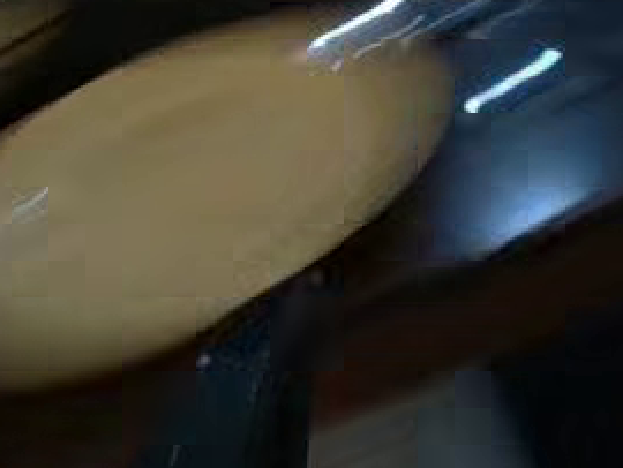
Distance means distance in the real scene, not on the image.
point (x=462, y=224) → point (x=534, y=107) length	7.6 centimeters.
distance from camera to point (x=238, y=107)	46.6 centimeters.
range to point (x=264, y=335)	9.5 centimeters.
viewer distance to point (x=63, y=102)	48.7 centimeters.
